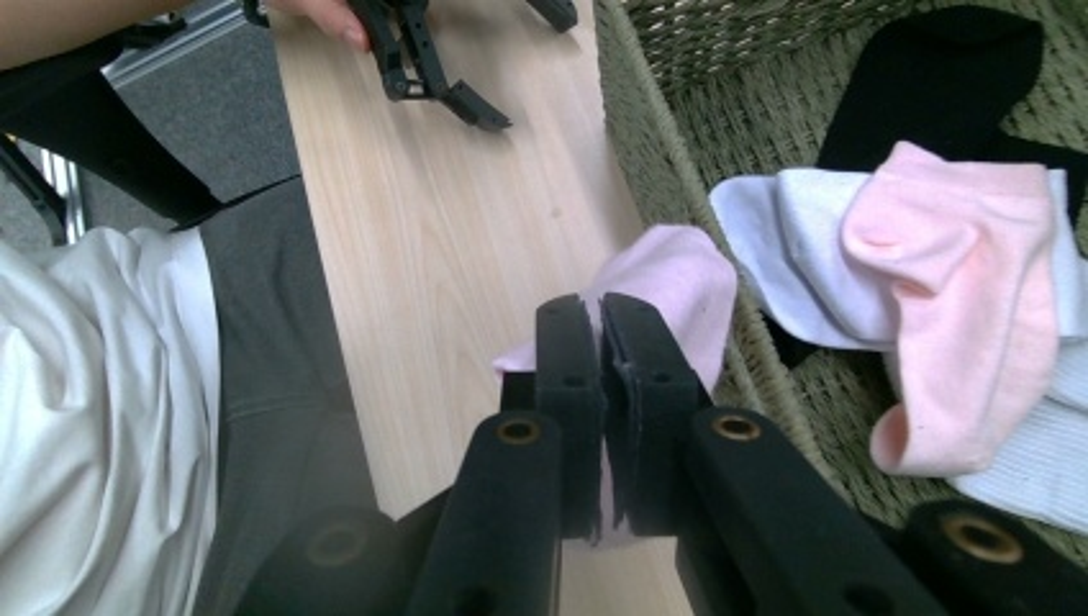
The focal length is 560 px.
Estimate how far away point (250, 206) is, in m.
0.46
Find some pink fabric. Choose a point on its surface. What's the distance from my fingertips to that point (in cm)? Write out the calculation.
Where the fingertips would meet: at (587, 340), depth ≈ 11.2 cm
Pink fabric: at (950, 222), depth ≈ 25.0 cm
Forward = object depth − fingertip depth = 25.0 − 11.2 = 13.8 cm
Right of the fingertips ≈ 17.5 cm
Down from the fingertips ≈ -4.5 cm
Straight-line distance = √(forward² + right² + down²) = √(13.8² + 17.5² + (-4.5)²) = 22.7 cm
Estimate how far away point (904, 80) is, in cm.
29.5
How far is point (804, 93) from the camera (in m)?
0.31
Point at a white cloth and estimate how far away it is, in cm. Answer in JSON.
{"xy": [106, 306], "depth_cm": 39.2}
